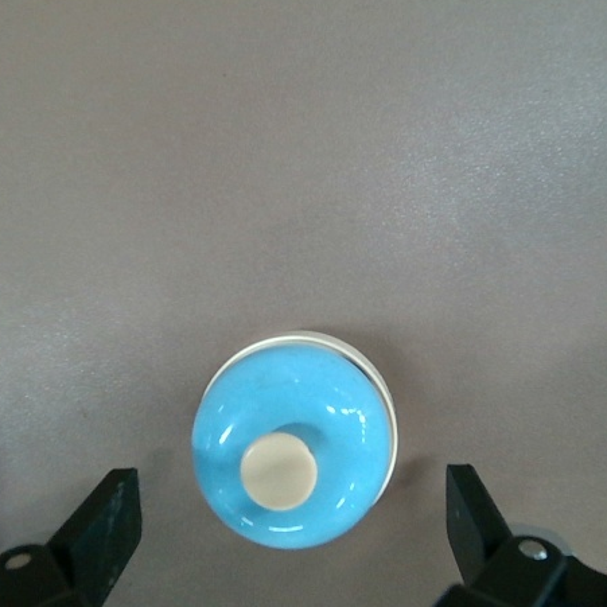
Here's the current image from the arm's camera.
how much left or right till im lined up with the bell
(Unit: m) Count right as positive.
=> +0.002
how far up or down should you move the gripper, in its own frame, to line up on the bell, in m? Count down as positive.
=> -0.018
